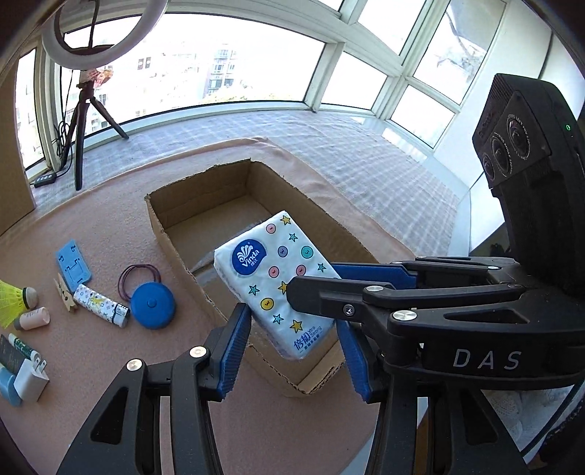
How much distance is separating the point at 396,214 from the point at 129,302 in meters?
0.510

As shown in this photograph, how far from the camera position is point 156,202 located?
8.79 inches

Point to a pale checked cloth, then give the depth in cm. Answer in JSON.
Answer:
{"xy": [347, 154], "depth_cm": 59.4}

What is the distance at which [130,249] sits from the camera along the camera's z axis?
229 millimetres

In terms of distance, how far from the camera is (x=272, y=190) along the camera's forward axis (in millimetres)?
309

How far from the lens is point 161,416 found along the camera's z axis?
0.451ft

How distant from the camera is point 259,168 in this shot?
30.7 cm

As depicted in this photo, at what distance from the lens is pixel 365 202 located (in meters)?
0.452

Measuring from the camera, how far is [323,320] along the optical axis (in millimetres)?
115

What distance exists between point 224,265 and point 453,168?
59.67 inches

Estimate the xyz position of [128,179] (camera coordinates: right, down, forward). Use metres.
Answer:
(-0.283, -0.120, 0.295)

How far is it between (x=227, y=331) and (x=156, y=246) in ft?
0.707

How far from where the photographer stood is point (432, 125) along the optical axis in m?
1.090

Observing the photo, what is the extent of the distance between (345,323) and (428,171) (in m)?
0.988

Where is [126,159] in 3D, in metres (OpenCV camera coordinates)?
(-0.332, -0.178, 0.328)

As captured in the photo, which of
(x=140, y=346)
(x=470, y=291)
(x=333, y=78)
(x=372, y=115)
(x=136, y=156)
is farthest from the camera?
(x=372, y=115)

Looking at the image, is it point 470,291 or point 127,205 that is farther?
point 127,205

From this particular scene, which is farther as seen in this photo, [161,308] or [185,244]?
[185,244]
